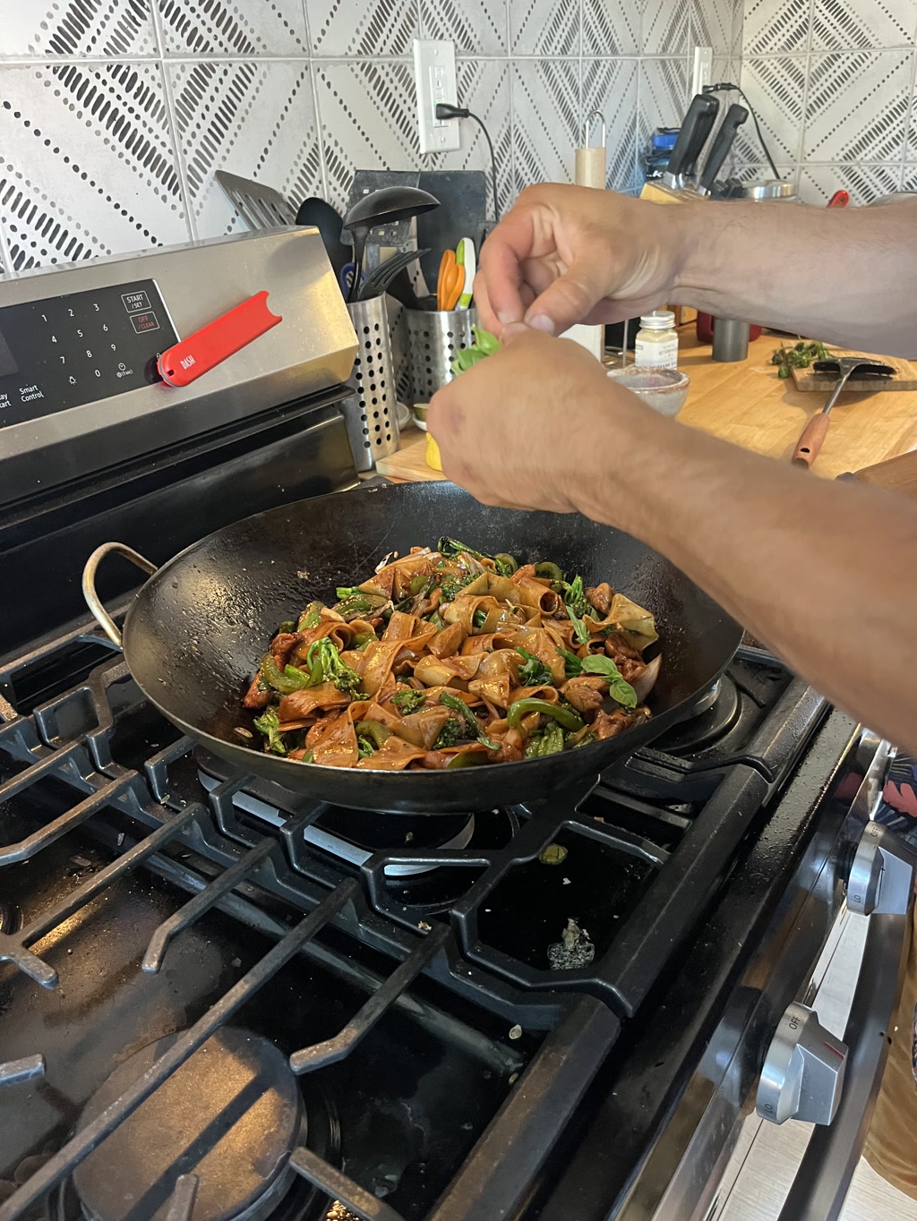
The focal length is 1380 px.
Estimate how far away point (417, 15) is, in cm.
128.5
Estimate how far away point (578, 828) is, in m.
0.80
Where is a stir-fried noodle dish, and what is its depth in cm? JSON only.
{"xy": [453, 667], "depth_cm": 88.6}
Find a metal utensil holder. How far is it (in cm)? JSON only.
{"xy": [372, 386], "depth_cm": 122.5}
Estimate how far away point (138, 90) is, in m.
1.06
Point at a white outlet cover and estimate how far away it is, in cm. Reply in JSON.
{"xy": [435, 93], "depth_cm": 132.8}
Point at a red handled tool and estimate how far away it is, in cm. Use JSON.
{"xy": [217, 341], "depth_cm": 103.2}
